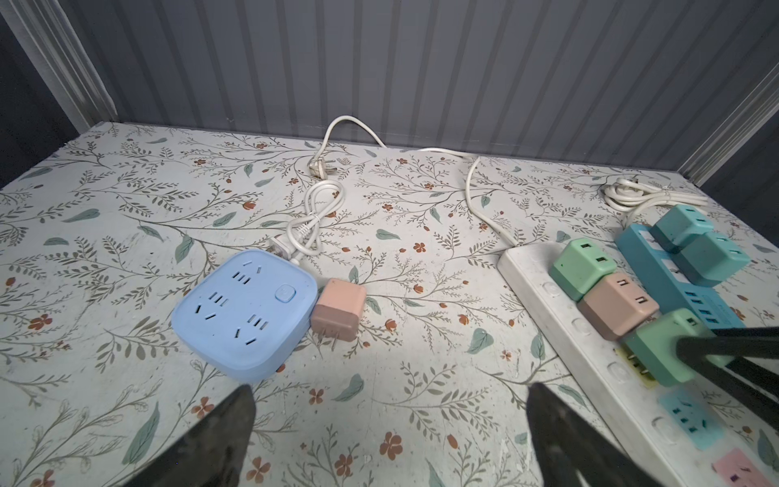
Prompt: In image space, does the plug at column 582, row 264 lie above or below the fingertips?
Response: above

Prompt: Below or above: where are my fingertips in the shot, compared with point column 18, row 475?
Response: above

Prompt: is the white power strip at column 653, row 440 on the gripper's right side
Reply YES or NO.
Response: YES

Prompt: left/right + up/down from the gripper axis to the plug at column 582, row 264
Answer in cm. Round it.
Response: 19 cm right; 5 cm down

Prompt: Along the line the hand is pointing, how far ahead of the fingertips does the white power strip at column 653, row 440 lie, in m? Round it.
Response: approx. 0.06 m

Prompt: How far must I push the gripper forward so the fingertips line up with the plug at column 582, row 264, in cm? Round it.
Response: approx. 16 cm

